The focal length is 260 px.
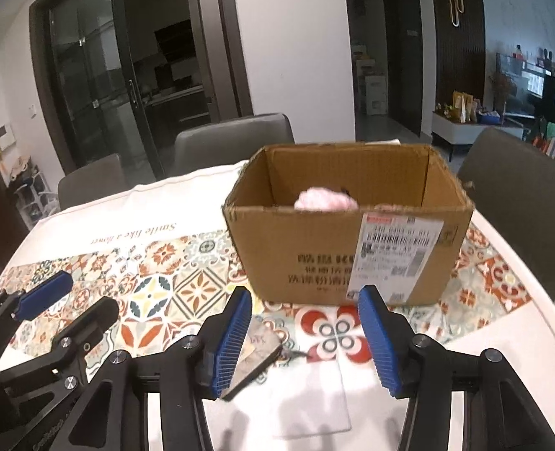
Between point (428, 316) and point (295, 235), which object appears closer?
point (295, 235)

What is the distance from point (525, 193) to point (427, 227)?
0.359 meters

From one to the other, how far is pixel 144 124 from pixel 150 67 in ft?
7.655

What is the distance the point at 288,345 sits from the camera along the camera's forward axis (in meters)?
0.277

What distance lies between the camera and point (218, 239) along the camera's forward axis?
455 millimetres

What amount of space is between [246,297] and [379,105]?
3810 millimetres

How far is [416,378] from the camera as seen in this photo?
59 mm

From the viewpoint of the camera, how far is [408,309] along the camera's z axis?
0.277 meters

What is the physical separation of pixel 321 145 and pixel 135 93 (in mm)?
1586

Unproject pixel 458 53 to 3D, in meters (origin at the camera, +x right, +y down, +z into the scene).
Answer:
(1.699, -1.697, 1.616)

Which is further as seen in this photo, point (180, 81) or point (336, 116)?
point (180, 81)

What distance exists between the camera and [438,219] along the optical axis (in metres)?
0.189

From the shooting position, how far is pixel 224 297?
1.145ft

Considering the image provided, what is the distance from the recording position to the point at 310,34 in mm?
1105

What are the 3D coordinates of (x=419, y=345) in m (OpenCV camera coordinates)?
(0.047, 0.041, 0.070)

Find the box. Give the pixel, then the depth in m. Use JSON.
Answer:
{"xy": [342, 253], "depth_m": 0.239}

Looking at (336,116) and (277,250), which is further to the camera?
(336,116)

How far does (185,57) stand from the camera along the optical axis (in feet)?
9.451
